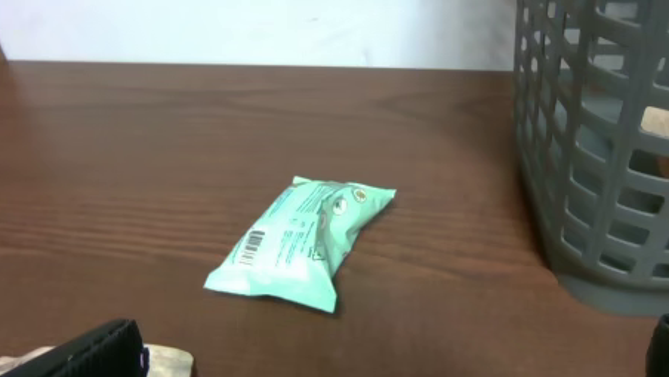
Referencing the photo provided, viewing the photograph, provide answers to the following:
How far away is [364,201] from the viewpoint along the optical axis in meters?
0.35

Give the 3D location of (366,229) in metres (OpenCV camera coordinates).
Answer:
(0.025, 0.031, 0.367)

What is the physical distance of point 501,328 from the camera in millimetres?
287

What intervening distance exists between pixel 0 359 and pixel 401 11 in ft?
1.62

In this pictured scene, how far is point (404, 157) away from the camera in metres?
0.44

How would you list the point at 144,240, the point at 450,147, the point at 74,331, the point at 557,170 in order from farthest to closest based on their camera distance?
the point at 450,147, the point at 144,240, the point at 74,331, the point at 557,170

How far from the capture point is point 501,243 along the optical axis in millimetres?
346

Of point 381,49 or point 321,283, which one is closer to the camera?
point 321,283

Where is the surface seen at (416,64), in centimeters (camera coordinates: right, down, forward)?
(10.5, -15.8, 60.1)

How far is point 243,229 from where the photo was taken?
1.233 ft

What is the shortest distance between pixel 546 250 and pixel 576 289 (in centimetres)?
3.3

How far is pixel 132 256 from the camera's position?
0.36m

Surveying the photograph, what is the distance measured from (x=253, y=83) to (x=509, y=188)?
0.34 m

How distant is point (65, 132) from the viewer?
0.52 meters

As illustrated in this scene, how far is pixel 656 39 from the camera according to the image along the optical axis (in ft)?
0.56

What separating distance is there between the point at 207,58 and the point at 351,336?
0.47 metres

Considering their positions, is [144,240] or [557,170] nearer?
[557,170]

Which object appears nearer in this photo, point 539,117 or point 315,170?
point 539,117

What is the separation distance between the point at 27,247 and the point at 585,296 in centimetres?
39.5

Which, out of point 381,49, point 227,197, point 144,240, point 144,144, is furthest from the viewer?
point 381,49

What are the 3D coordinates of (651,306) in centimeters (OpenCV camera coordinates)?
(19.2, 7.2, 27.6)

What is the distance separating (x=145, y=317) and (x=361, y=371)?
0.466ft

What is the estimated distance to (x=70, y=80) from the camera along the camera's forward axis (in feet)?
2.03
